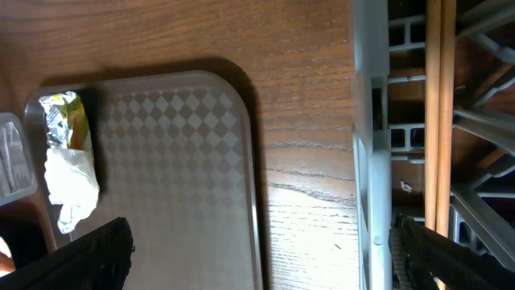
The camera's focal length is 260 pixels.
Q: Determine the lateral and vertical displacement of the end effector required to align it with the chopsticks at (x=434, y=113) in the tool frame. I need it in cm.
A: right by 10.7 cm / up by 2.4 cm
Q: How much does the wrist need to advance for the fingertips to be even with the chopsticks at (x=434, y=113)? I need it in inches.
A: 3.0 in
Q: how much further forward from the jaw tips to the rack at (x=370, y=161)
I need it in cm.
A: 2.1 cm
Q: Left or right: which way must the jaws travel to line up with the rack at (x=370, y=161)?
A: right
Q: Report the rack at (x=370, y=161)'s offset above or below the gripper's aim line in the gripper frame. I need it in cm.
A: up by 2.1 cm
